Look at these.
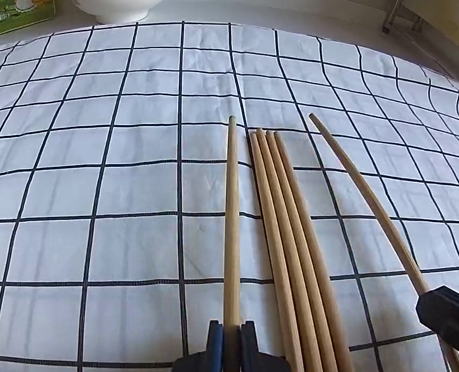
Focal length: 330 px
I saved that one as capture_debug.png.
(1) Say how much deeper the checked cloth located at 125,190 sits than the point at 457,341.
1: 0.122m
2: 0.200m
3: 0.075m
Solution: 3
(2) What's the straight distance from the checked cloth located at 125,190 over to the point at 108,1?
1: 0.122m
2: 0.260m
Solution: 2
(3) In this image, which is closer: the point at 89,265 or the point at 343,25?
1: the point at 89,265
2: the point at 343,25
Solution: 1
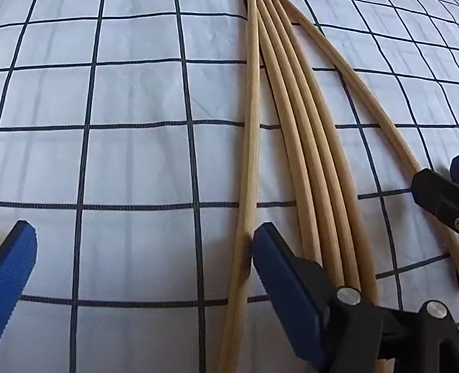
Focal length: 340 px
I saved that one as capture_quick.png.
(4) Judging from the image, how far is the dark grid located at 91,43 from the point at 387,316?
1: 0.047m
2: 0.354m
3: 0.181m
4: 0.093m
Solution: 3
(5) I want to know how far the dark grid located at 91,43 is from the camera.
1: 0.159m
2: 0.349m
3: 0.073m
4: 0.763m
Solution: 1
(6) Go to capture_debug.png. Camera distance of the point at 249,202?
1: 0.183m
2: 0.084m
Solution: 1
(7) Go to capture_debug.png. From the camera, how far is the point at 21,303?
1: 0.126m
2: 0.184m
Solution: 1
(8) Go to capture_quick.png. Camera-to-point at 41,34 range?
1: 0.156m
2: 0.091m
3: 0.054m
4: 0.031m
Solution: 1
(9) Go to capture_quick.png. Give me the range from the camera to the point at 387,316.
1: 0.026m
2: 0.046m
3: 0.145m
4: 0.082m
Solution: 4
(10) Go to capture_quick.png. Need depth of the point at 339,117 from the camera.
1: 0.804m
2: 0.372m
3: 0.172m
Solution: 3
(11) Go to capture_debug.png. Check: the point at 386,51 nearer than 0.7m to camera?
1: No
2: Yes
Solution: 2
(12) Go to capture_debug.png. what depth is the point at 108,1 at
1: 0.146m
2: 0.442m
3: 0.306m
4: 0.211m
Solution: 3
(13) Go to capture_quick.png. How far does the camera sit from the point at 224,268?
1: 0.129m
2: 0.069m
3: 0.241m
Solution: 1
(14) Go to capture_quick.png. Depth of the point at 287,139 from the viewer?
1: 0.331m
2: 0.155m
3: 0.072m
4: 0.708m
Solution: 2
